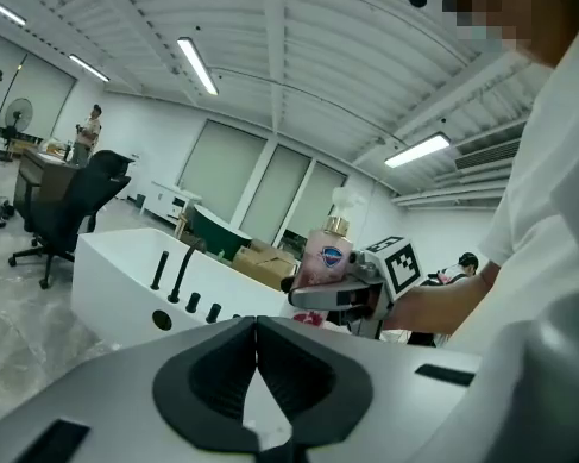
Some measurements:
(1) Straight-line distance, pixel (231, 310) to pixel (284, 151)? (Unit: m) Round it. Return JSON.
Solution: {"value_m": 3.4}
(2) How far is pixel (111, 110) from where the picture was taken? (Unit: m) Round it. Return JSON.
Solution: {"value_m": 2.9}
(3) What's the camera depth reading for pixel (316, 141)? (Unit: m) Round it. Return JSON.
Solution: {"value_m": 3.5}
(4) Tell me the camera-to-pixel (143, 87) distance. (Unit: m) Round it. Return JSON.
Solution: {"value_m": 2.9}
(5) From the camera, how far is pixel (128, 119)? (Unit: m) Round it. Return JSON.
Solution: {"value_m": 3.1}
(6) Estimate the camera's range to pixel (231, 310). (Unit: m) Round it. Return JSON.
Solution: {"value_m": 1.2}
